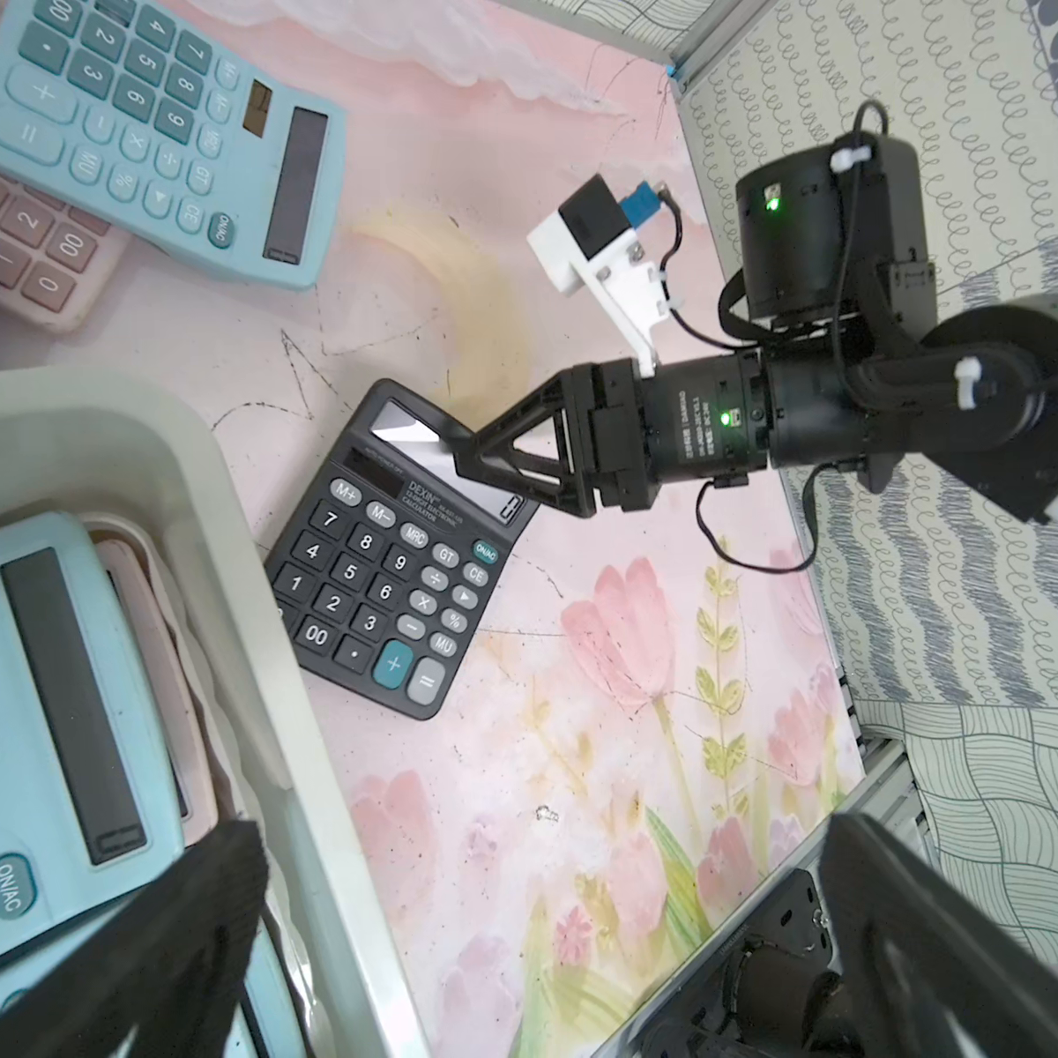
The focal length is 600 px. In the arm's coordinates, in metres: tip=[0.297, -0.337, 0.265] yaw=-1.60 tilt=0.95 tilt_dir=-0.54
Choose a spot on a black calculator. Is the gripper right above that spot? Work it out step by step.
Black calculator: pixel (398, 538)
Spot straight below the gripper: (351, 794)
Offset right in the picture ≈ 0.053 m
Offset up in the picture ≈ 0.111 m
Picture right, in the arm's axes = (cos(yaw), sin(yaw)) = (cos(-1.60), sin(-1.60)) = (-0.029, -1.000)
Picture up, in the arm's axes = (-sin(yaw), cos(yaw)) = (1.000, -0.029)
Move = offset right × picture right + offset up × picture up = 0.053 × (-0.029, -1.000) + 0.111 × (1.000, -0.029) = (0.109, -0.056) m
Target = tip + move = (0.297, -0.337) + (0.109, -0.056) = (0.406, -0.393) m
Length of the move = √(0.109² + (-0.056)²) = 0.123 m
Lined up (within 0.02 m)? 0.123 ≥ 0.02, so no
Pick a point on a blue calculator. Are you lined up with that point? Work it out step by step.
Blue calculator: pixel (116, 112)
Spot straight below the gripper: (351, 794)
Offset right in the picture ≈ -0.107 m
Offset up in the picture ≈ 0.277 m
Picture right, in the arm's axes = (cos(yaw), sin(yaw)) = (cos(-1.60), sin(-1.60)) = (-0.029, -1.000)
Picture up, in the arm's axes = (-sin(yaw), cos(yaw)) = (1.000, -0.029)
Move = offset right × picture right + offset up × picture up = -0.107 × (-0.029, -1.000) + 0.277 × (1.000, -0.029) = (0.280, 0.099) m
Target = tip + move = (0.297, -0.337) + (0.280, 0.099) = (0.577, -0.238) m
Length of the move = √(0.280² + 0.099²) = 0.297 m
Lined up (within 0.02 m)? 0.297 ≥ 0.02, so no
